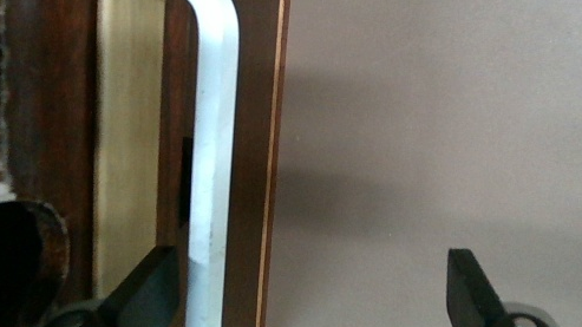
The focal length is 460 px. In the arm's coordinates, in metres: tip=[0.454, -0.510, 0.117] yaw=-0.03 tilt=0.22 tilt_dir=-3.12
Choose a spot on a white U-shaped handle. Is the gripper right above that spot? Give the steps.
White U-shaped handle: pixel (213, 6)
Where the gripper would land: (368, 178)
Offset right in the image ≈ -0.018 m
Offset up in the image ≈ 0.093 m
Image right, in the arm's axes = (cos(yaw), sin(yaw)) = (cos(-0.03), sin(-0.03)) = (1.000, -0.030)
Image up, in the arm's axes = (-sin(yaw), cos(yaw)) = (0.030, 1.000)
Move = offset right · image right + offset up · image up = -0.018 · (1.000, -0.030) + 0.093 · (0.030, 1.000) = (-0.015, 0.094) m
Goal = tip + move = (0.454, -0.510) + (-0.015, 0.094) = (0.439, -0.416) m
Distance to move = √((-0.015)² + 0.094²) = 0.095 m
Lined up (within 0.02 m)? 0.095 ≥ 0.02, so no
